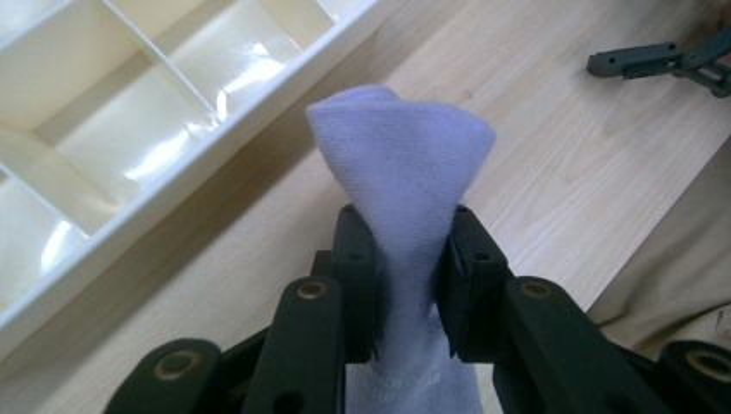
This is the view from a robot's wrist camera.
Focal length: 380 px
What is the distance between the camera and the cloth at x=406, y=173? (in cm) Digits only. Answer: 8.3
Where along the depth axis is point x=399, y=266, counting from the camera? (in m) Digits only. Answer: 0.089
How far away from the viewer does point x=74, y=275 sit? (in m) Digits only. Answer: 0.106
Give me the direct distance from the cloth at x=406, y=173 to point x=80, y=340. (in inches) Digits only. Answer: 6.6
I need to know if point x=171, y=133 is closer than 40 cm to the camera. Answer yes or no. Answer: yes
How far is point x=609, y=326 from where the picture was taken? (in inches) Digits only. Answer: 14.2
